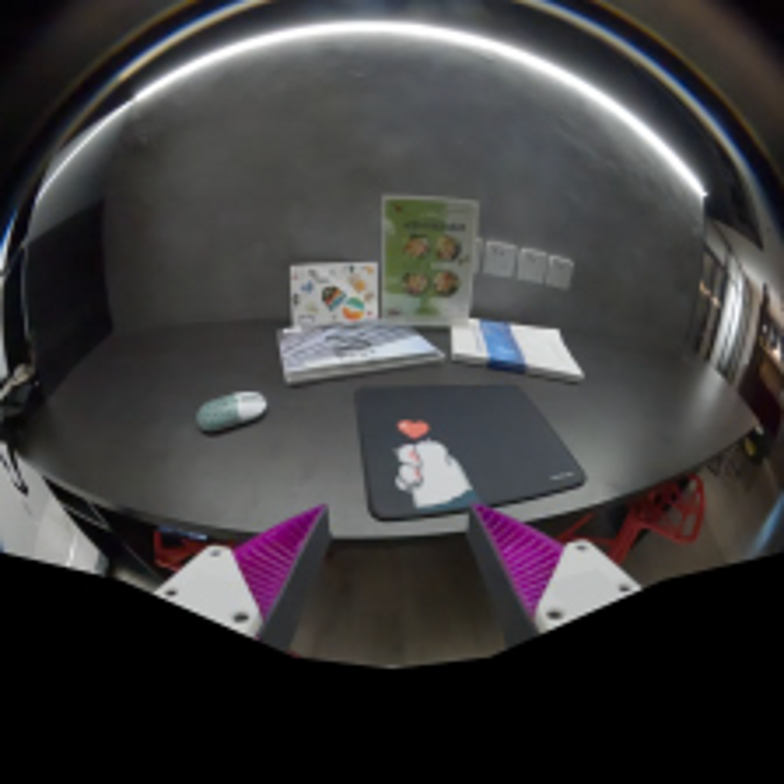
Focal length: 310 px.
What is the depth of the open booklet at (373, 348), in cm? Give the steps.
Actual size ≈ 30.5 cm
Edge pixels: (281, 358), (430, 343)
Size in the image = √((430 - 281)² + (358 - 343)²) = 150 px
Depth = focal length × actual size / size in the image = 310 × 30.5 / 150 = 63.0 cm
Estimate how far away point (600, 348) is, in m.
0.794
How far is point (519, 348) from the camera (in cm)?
64.2
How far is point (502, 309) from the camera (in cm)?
80.2
